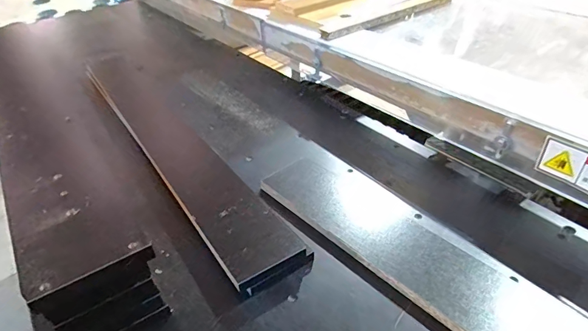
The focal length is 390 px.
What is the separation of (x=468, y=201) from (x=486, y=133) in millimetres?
112

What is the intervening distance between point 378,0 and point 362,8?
0.069 m

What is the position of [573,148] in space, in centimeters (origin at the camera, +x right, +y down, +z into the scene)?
(31.9, -1.9, 46.3)

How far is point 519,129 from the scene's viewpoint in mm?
511

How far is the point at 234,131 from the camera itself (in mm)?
716

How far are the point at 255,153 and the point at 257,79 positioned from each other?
0.287 meters

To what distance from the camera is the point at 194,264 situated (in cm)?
46.0

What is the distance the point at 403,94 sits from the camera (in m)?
0.624

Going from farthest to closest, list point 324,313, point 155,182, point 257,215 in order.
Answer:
point 155,182
point 257,215
point 324,313

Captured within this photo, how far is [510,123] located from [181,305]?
0.464 meters

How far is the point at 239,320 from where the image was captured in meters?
0.402

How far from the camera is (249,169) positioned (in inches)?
23.92

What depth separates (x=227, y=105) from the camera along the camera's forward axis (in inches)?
31.37

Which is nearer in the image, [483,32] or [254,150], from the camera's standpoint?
[254,150]

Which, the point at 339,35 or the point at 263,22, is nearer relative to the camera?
the point at 339,35

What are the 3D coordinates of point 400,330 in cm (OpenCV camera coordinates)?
(10.8, 16.9, 39.4)

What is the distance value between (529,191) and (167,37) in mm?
1163

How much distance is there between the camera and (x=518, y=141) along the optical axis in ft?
1.692

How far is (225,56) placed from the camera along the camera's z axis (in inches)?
41.60

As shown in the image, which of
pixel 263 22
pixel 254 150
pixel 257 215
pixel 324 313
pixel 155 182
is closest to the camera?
pixel 324 313

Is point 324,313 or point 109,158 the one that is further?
point 109,158

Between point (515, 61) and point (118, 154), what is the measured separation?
2.228 ft

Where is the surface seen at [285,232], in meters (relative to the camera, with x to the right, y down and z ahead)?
(-0.011, 0.082, 0.464)
